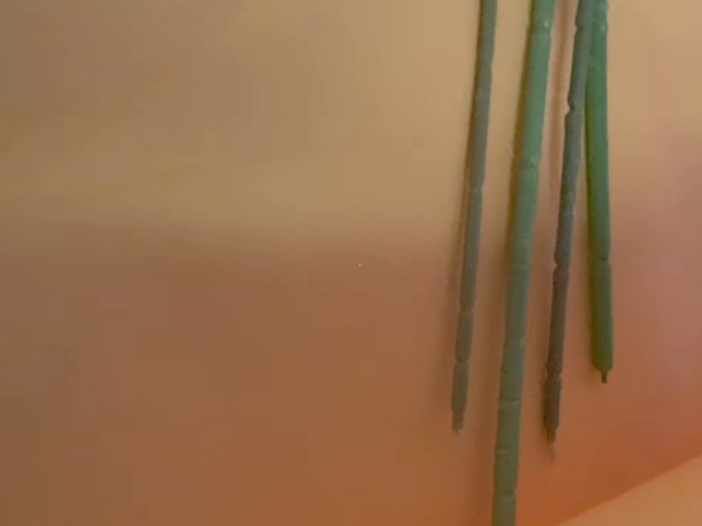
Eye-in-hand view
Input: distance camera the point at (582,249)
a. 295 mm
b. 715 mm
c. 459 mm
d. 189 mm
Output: d.
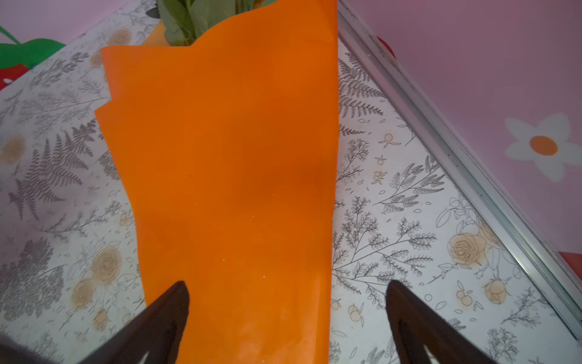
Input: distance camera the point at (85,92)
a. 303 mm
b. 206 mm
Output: a.
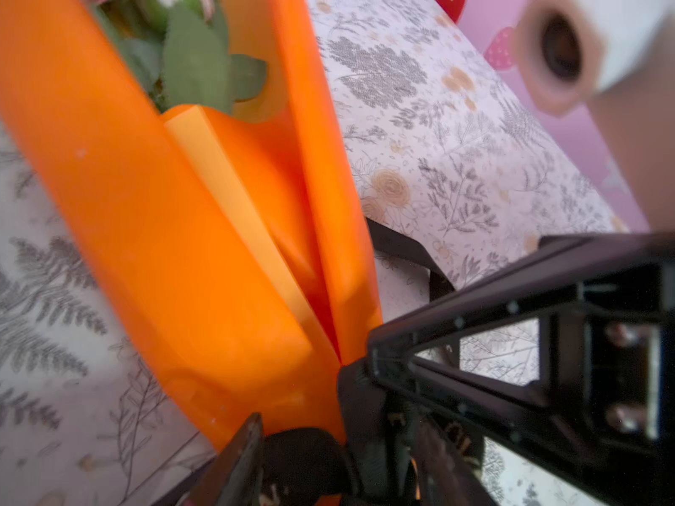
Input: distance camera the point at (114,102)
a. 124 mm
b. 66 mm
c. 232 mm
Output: a.
